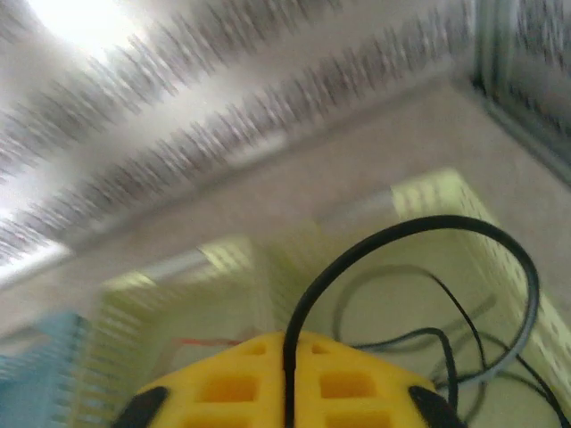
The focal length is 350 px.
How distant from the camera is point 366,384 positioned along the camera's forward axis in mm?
70

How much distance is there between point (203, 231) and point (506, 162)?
412mm

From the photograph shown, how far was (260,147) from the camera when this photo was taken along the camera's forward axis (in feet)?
1.84

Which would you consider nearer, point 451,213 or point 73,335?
point 451,213

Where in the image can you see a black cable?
(428, 223)

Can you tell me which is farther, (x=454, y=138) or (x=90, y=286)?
(x=90, y=286)

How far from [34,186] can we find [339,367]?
61.2 centimetres

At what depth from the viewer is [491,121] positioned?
0.45 m

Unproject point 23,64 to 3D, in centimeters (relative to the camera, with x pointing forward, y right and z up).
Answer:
(41.4, -31.2, 18.3)

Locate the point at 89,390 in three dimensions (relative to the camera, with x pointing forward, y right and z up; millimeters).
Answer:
(358, -202, -179)

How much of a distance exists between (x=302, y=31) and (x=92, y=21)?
24.8 cm

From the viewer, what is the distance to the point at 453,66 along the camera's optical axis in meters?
0.52

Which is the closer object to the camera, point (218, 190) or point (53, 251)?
point (218, 190)

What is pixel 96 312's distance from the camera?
400 millimetres

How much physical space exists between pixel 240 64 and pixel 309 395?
46.9 cm

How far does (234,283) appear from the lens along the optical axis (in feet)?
1.43

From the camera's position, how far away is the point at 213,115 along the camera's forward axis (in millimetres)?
507

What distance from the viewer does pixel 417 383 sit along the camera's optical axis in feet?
0.21
